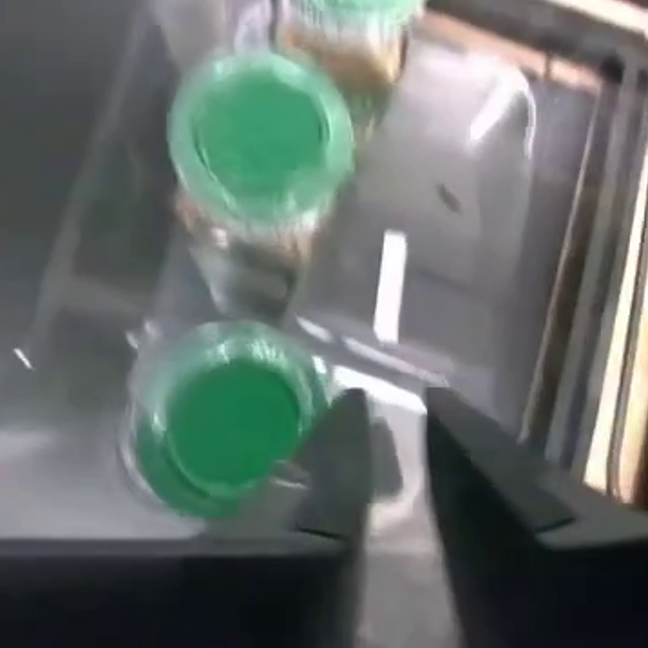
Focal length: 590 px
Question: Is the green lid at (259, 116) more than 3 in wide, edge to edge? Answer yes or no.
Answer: No.

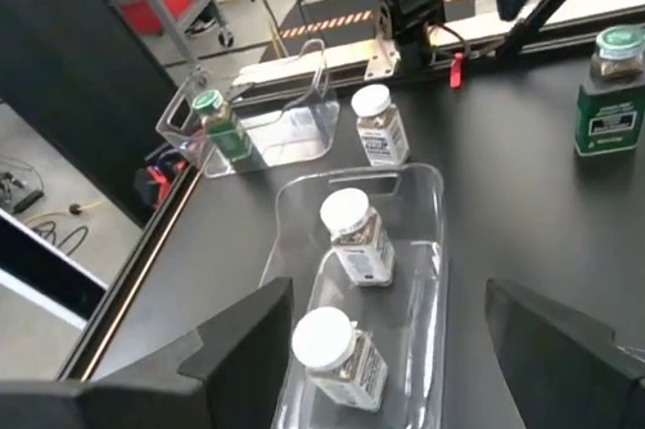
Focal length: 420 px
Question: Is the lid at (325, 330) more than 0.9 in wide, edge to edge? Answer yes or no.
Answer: Yes.

